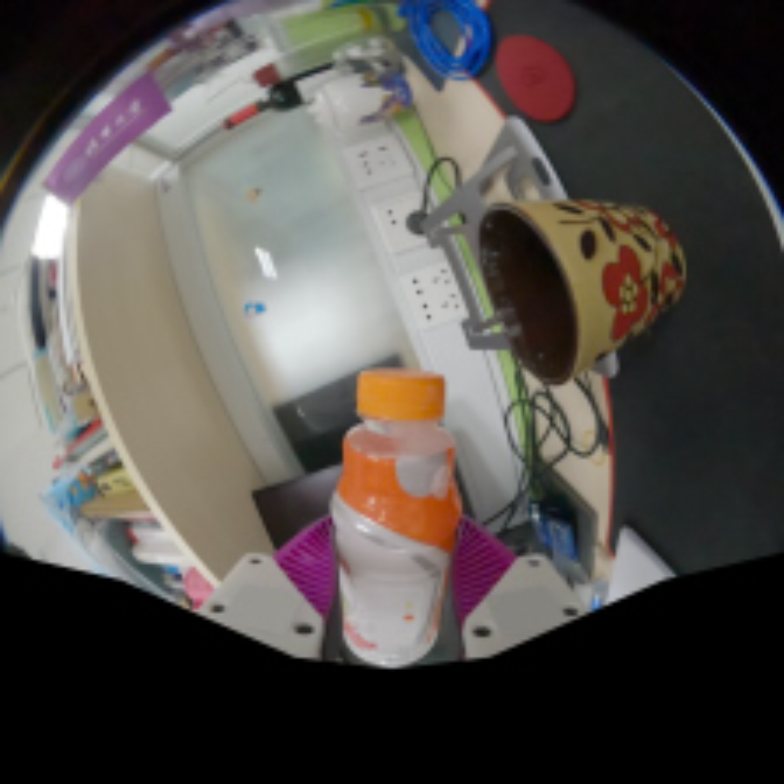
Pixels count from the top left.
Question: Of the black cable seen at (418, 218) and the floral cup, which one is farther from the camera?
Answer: black cable

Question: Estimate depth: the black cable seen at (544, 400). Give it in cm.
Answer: 38.6

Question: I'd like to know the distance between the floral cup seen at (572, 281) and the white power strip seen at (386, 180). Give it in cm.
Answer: 39.7

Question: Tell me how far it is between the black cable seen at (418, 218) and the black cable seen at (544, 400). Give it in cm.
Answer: 30.0

